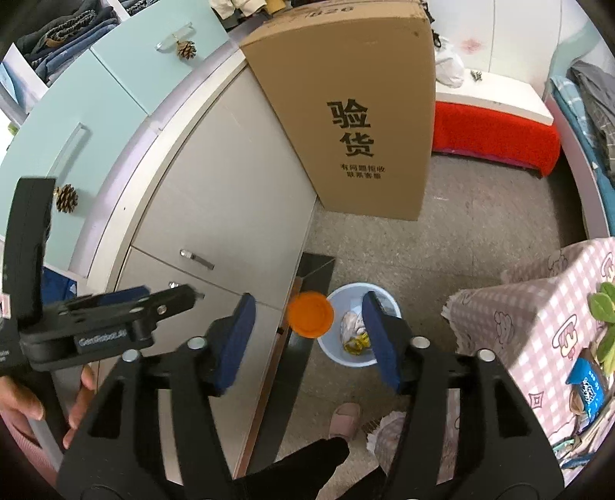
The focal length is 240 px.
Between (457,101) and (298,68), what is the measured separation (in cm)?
69.4

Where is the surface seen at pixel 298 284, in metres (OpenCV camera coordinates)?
(-0.046, 0.204, 1.001)

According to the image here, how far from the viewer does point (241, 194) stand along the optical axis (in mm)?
585

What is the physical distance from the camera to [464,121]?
0.74 metres

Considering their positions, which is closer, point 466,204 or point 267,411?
point 267,411

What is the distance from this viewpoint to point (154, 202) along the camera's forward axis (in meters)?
0.36

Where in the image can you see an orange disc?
[310,314]

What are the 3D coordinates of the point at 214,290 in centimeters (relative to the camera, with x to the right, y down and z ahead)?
(-23.0, 13.2, 53.5)

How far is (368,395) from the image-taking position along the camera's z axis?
720 mm

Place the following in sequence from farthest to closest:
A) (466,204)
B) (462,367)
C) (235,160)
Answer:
(466,204), (235,160), (462,367)

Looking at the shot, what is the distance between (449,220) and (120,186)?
3.710 ft

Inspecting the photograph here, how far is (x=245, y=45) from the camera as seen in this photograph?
1.314 ft

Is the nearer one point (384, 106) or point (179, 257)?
point (179, 257)

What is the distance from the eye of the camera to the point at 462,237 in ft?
2.79

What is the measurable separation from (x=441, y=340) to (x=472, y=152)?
843 mm

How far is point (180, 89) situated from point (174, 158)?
229 millimetres

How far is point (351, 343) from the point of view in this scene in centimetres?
77.1

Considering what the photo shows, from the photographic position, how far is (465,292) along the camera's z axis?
0.42 metres
